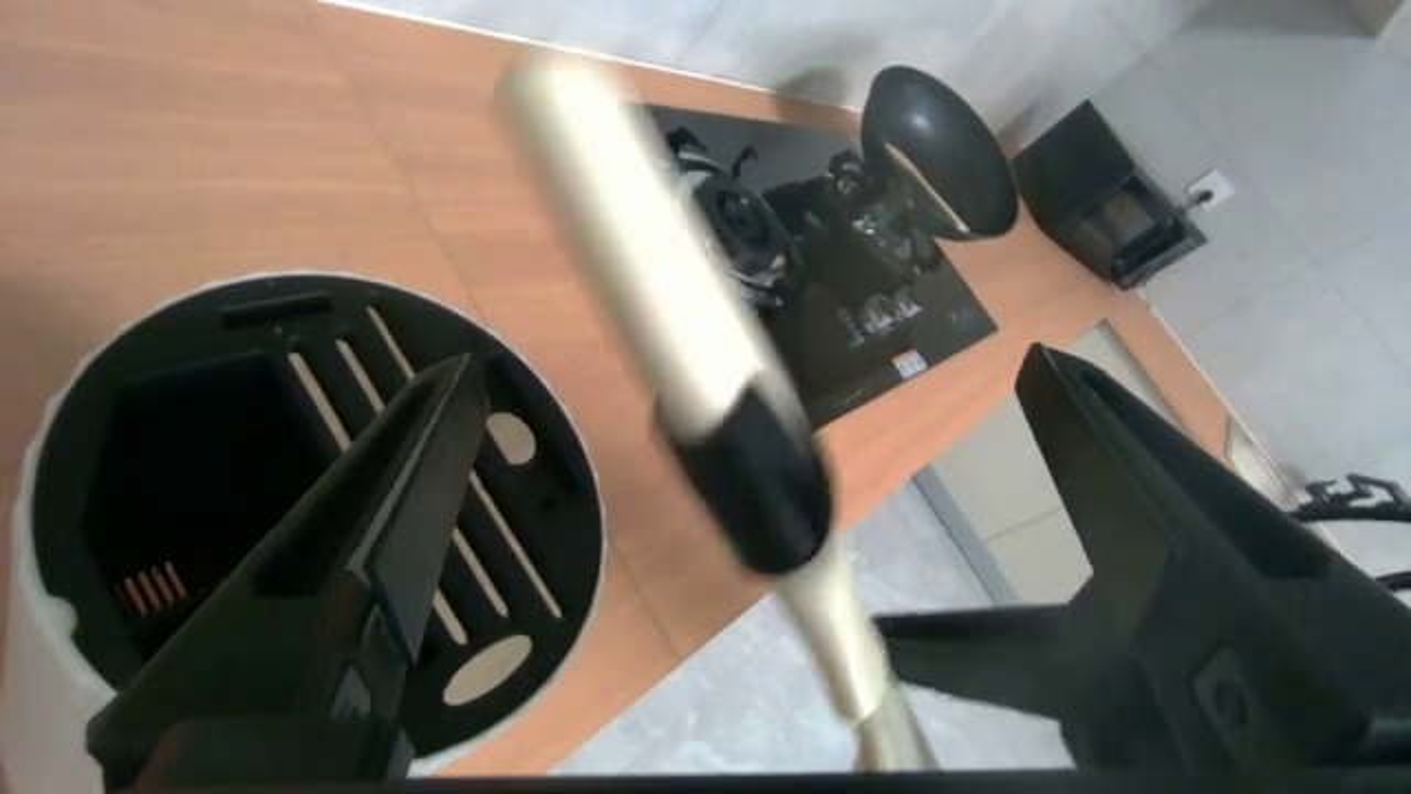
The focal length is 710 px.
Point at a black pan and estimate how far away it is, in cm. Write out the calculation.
Position in the image: (938, 144)
Edge pixels: (871, 86), (1006, 232)
Size in pixels = √((1006 − 871)² + (232 − 86)²) = 199 px
Real size ≈ 32.1 cm
Depth = focal length × real size ÷ size in pixels = 710 × 32.1 ÷ 199 = 114.5 cm
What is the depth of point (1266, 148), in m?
1.649
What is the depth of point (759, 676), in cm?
172.8
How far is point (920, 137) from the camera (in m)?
1.226
